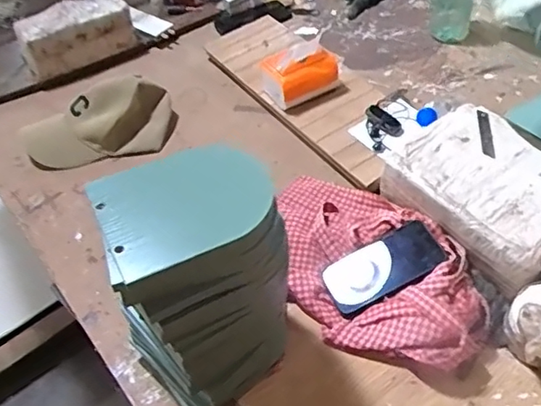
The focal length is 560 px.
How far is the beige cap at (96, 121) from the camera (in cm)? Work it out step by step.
Edge pixels: (20, 135), (171, 105)
Physical size ≈ 28.5 cm
Size in pixels = √((171 − 20)² + (135 − 105)²) = 154 px
Depth = focal length × physical size / size in pixels = 560 × 28.5 / 154 = 103.6 cm
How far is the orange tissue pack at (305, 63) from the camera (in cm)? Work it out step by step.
Edge pixels: (263, 91), (337, 57)
Physical size ≈ 14.9 cm
Size in pixels = √((337 − 263)² + (91 − 57)²) = 81 px
Depth = focal length × physical size / size in pixels = 560 × 14.9 / 81 = 103.0 cm
